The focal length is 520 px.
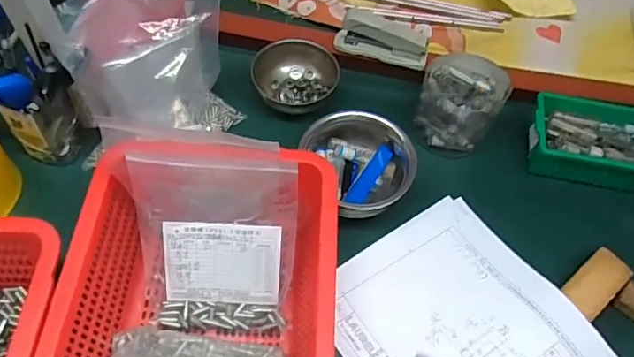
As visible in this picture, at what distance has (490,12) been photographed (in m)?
0.75

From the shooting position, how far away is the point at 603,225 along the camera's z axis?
69.6 cm

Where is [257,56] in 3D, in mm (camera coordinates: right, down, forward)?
(-73, -150, 643)

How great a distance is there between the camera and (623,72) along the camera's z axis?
71.3 centimetres

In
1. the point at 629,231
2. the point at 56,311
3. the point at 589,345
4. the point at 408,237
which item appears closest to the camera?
the point at 56,311

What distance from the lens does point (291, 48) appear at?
640mm

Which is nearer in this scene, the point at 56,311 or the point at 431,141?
the point at 56,311

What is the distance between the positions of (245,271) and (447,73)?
32.6 centimetres

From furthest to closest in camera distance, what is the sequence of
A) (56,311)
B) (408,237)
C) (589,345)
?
(408,237) > (589,345) > (56,311)

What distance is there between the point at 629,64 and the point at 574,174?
0.23 m

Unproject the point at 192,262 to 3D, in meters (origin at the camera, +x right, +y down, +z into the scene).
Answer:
(-0.119, 0.081, 0.497)

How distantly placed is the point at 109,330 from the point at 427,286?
313 millimetres

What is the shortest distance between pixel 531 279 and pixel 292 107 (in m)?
0.33

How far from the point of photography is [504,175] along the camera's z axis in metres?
0.75

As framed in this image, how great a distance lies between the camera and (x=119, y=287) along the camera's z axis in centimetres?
49.5

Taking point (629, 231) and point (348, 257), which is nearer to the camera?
point (348, 257)

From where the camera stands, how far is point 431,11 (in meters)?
0.75

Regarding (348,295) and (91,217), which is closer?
(91,217)

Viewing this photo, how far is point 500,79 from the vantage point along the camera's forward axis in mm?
597

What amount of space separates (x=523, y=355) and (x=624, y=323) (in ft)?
0.42

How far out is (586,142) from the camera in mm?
592

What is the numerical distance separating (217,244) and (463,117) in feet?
1.02

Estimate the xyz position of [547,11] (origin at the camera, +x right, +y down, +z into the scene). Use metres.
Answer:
(0.338, -0.244, 0.758)
